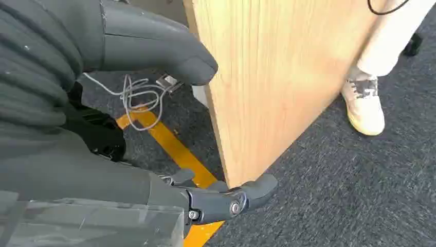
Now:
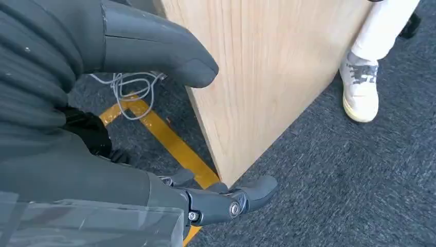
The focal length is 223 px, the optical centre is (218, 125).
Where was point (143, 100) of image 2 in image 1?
[151, 111]
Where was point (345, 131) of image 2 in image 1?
[353, 145]
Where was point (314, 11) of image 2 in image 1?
[324, 22]
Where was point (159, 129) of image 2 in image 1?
[166, 140]
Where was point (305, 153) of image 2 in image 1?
[313, 166]
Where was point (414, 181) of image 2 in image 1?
[427, 196]
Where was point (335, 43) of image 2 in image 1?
[341, 58]
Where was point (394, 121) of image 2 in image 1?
[402, 135]
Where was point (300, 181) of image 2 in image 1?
[309, 194]
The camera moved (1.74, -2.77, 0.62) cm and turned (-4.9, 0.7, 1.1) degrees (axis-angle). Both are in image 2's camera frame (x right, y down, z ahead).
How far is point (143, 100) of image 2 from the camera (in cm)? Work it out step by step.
Same point in image 1: (151, 111)
Lens distortion: small
Without the rotation = (151, 111) rotated by (4.9, -0.7, -1.1) degrees = (147, 93)
Parallax in y = 93 - 100 = -7 px, too small to triangulate
Estimated depth ≈ 92.0 cm
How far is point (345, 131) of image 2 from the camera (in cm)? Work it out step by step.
Same point in image 1: (353, 145)
Lens distortion: small
Without the rotation = (353, 145) rotated by (4.9, -0.7, -1.1) degrees = (349, 123)
Parallax in y = 123 - 131 = -8 px, too small to triangulate
Estimated depth ≈ 75.6 cm
